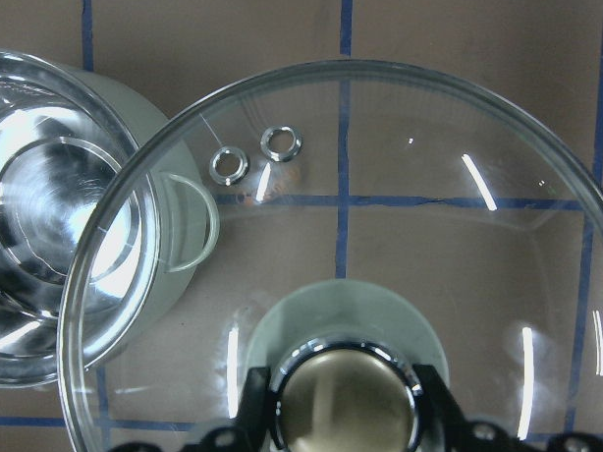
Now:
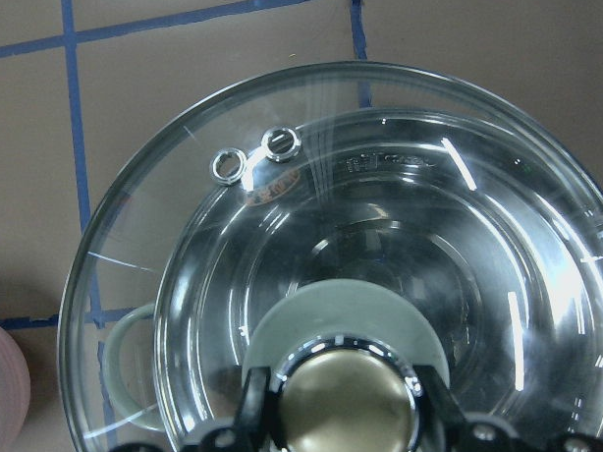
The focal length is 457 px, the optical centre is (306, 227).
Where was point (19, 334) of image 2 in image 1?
out of view
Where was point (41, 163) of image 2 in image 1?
out of view
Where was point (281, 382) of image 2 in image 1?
moved
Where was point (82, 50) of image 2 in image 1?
out of view
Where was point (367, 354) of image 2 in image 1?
moved
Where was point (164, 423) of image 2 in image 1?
out of view
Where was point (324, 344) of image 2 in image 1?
moved
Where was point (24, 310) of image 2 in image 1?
out of view
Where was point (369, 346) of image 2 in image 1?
moved
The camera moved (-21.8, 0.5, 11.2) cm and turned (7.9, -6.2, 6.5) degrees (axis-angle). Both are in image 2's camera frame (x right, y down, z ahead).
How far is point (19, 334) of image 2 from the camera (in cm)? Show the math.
In image 1: out of view, so can't triangulate
Depth: about 39.0 cm
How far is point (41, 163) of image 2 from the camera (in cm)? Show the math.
In image 1: out of view, so can't triangulate
Depth: about 39.2 cm
